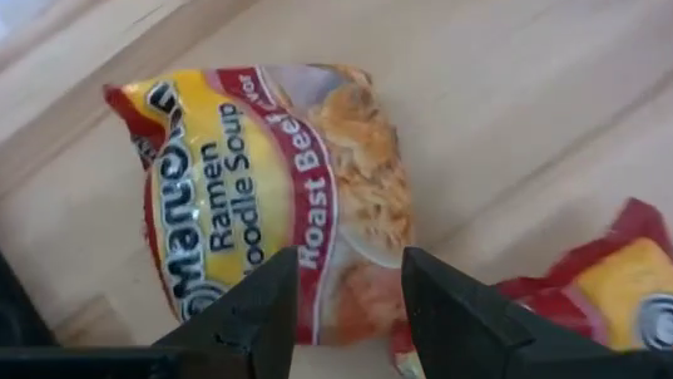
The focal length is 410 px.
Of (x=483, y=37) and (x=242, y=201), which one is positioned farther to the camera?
(x=483, y=37)

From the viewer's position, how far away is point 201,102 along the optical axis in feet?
0.50

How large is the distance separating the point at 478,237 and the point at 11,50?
253mm

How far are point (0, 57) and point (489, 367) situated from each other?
10.17 inches

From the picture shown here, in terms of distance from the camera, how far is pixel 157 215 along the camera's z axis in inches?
5.65

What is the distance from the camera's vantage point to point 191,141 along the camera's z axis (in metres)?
0.15

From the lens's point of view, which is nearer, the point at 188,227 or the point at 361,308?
the point at 188,227

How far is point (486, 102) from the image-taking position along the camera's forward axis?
7.76 inches

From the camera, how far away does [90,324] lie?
19.7 cm

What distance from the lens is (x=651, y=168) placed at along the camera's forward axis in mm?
196

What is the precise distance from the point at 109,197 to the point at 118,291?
48 mm

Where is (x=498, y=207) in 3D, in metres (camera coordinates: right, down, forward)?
(0.076, 0.009, 0.196)

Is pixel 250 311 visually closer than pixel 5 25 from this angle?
Yes

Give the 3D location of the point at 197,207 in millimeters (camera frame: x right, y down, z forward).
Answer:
(-50, 7, 143)

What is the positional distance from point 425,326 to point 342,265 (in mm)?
68

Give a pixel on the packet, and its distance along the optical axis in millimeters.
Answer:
[261,202], 147 millimeters

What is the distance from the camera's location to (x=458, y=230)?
19.6cm

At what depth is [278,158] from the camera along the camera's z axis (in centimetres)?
15.2
